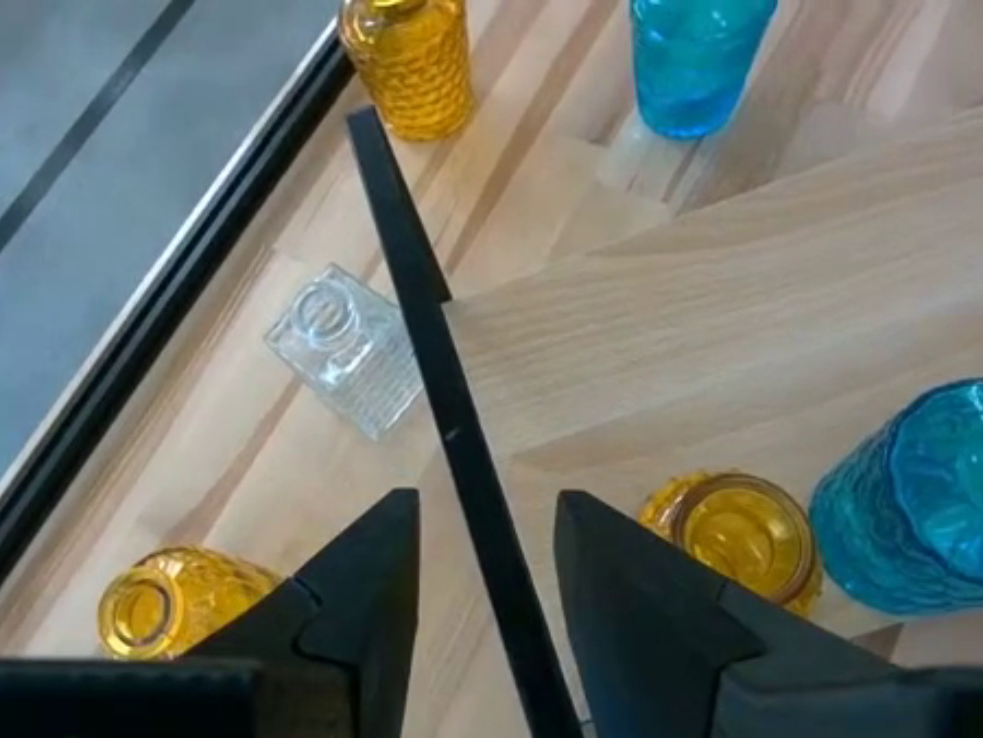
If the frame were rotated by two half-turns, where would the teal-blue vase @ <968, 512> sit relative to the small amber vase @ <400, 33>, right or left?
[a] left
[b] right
b
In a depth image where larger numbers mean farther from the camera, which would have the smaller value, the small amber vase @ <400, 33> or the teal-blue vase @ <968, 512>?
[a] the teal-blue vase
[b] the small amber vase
a
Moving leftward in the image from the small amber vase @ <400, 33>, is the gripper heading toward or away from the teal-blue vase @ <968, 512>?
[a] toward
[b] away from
b
